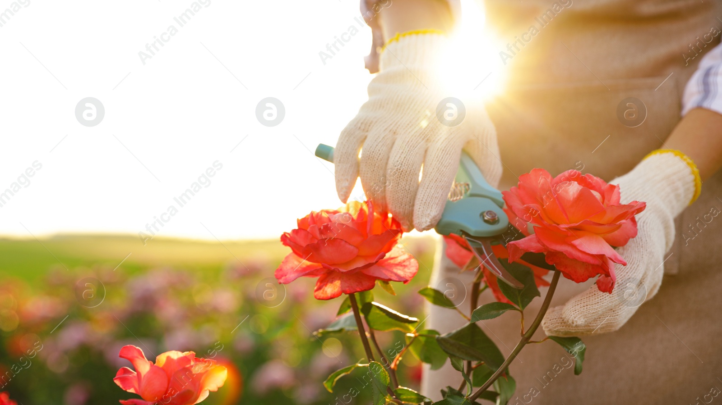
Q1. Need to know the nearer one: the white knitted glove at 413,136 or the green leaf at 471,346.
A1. green leaf

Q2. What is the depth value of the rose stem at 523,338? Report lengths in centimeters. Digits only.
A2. 39.8

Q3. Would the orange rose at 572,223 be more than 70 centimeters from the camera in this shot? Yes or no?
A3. No.

